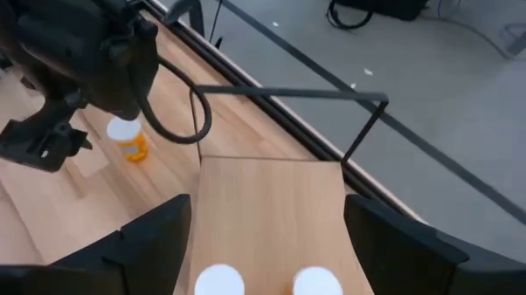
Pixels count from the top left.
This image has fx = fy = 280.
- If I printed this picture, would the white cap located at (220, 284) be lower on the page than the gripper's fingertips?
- Yes
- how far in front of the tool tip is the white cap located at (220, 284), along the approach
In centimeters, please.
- 9.3 cm
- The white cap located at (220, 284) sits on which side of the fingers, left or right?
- Left
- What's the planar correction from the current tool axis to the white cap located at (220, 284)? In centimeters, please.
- 3.1 cm left, 13.4 cm down
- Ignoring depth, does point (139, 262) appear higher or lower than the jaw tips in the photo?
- Lower
